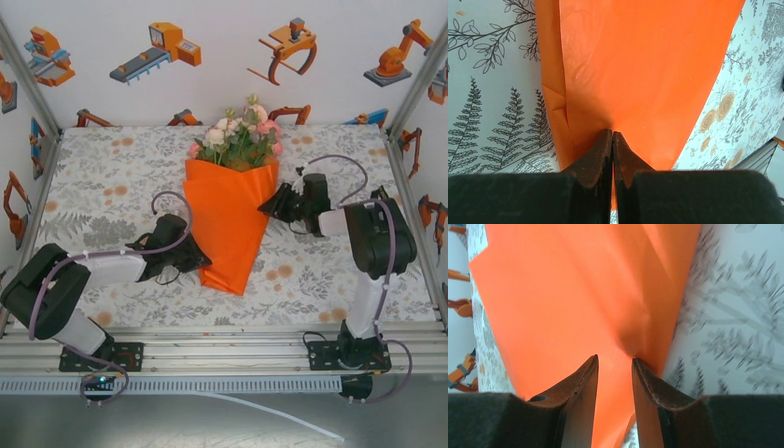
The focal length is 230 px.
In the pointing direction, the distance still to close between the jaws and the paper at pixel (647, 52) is 45 mm.
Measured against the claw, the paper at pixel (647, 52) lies right.
